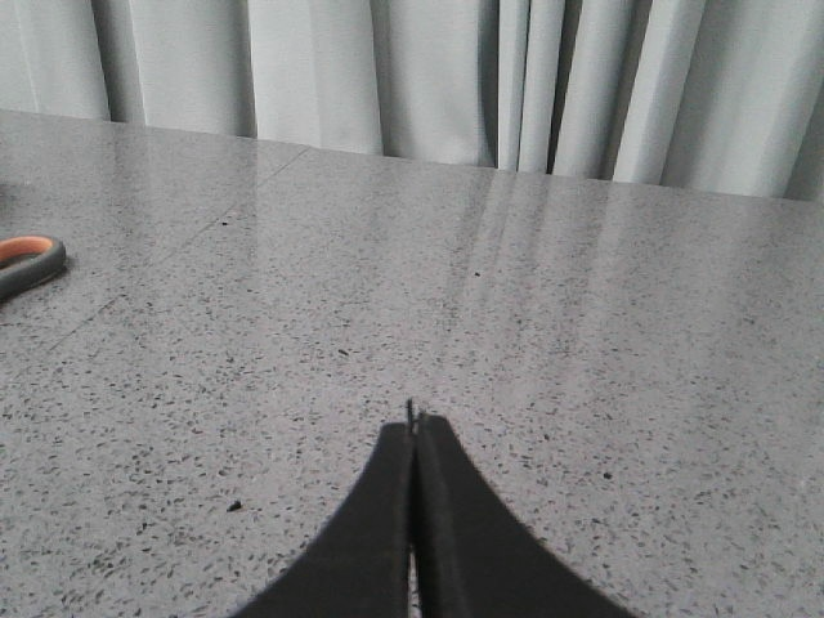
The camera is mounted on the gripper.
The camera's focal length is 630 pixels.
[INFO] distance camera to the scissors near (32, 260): 32.9 centimeters
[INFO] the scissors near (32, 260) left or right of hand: left
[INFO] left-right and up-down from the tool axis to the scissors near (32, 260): 19.6 centimeters to the left, then 2.8 centimeters down
